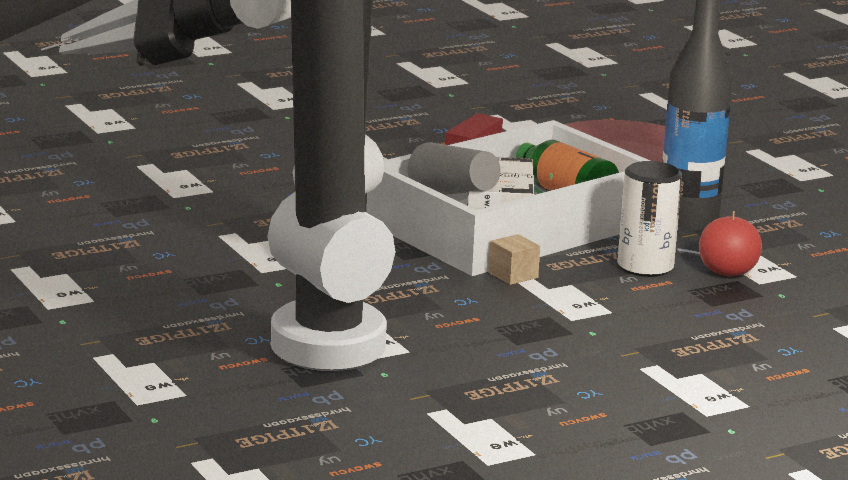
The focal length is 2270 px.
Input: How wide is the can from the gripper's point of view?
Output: Just about 0.06 m.
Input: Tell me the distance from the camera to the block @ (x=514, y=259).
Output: 2.59 m.
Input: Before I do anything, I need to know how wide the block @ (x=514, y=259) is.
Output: Close to 0.06 m.
